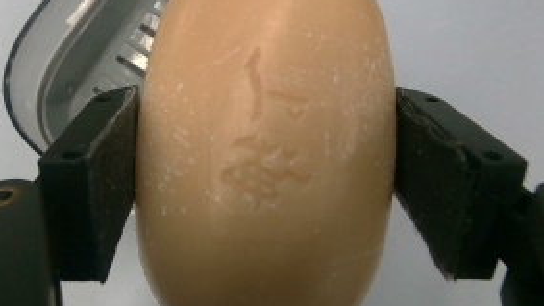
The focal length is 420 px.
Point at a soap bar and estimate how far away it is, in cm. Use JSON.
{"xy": [266, 131], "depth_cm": 7.6}
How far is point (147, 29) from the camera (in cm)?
17.4
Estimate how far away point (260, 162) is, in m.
0.08
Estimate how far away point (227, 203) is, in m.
0.08
